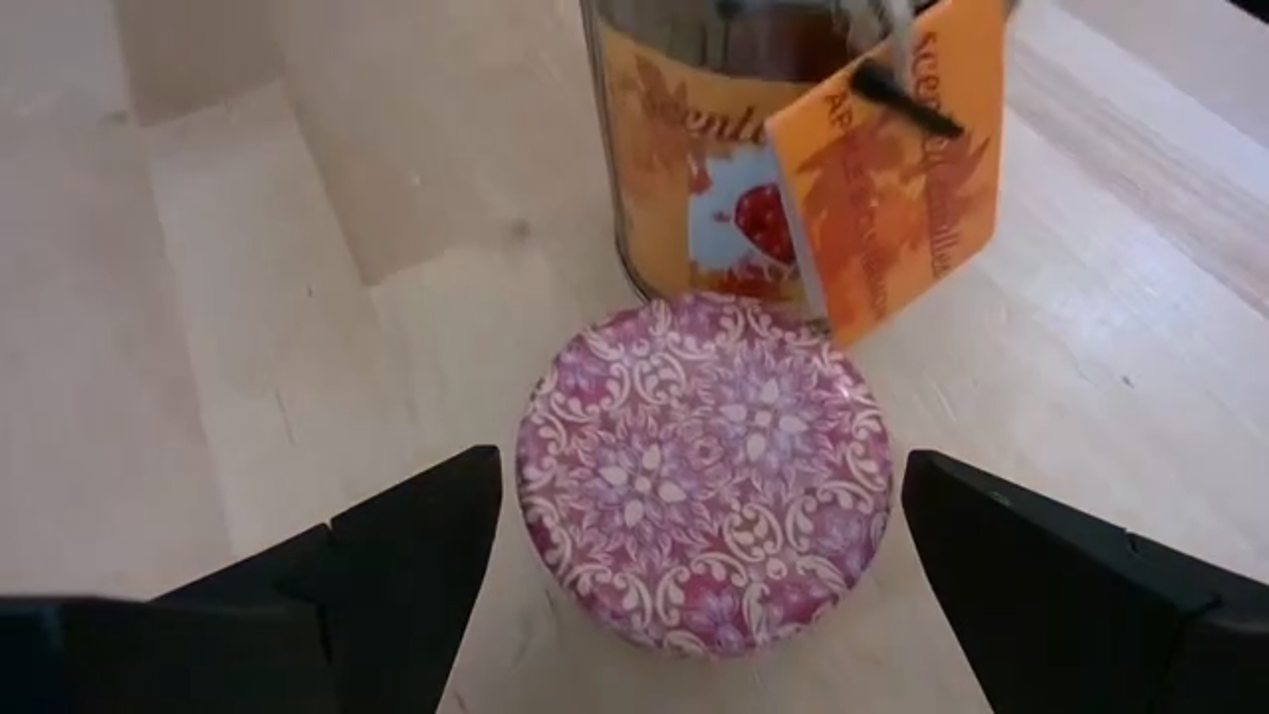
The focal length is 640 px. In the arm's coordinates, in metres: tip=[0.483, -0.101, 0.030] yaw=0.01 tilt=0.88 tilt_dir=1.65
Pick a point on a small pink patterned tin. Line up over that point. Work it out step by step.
Small pink patterned tin: pixel (698, 467)
Spot straight below the gripper: (700, 475)
Gap right in the image ≈ 0.000 m
Gap up in the image ≈ 0.000 m
Image right, in the arm's axes = (cos(yaw), sin(yaw)) = (cos(0.01), sin(0.01)) = (1.000, 0.010)
Image up, in the arm's axes = (-sin(yaw), cos(yaw)) = (-0.010, 1.000)
Move = gap right * image right + gap up * image up = 0.000 * (1.000, 0.010) + 0.000 * (-0.010, 1.000) = (0.000, 0.000) m
Goal = tip + move = (0.483, -0.101) + (0.000, 0.000) = (0.483, -0.101) m
Distance to move = sqrt(0.000^2 + 0.000^2) = 0.000 m
Already lined up (within 0.02 m)? 0.000 < 0.02, so yes
